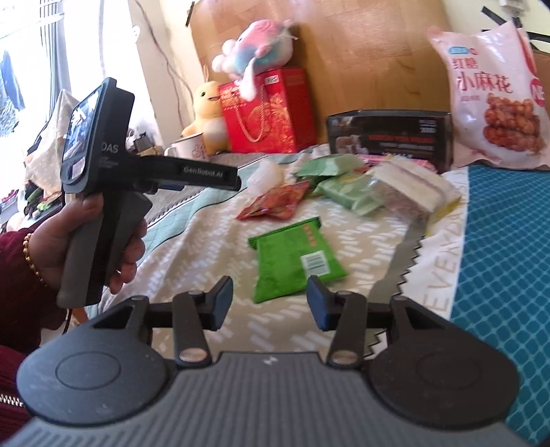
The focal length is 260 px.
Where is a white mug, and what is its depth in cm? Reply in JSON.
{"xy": [189, 146], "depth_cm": 59.3}
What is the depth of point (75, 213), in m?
0.150
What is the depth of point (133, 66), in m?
0.738
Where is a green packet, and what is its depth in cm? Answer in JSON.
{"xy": [333, 165], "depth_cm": 29.9}
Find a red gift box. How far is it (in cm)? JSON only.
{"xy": [277, 121], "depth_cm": 55.2}
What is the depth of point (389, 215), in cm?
24.3
